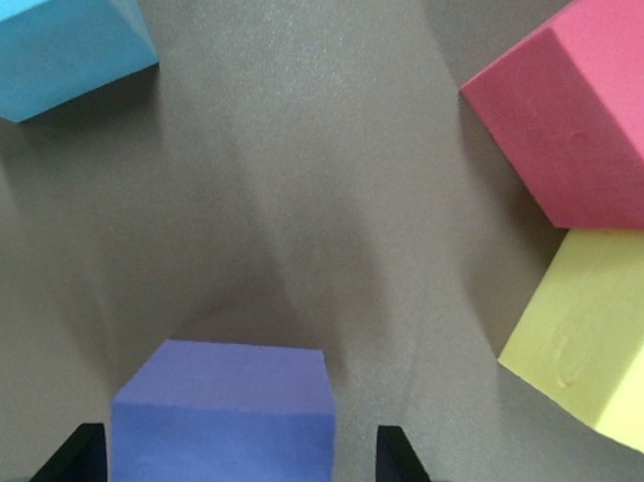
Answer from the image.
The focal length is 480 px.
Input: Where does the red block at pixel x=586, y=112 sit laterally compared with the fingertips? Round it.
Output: 0.09 m to the right.
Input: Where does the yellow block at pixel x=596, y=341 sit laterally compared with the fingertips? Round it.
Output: 0.10 m to the right.
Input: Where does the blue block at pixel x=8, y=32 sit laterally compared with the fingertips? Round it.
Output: 0.06 m to the left.
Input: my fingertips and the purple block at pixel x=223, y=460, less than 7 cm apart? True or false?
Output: True.
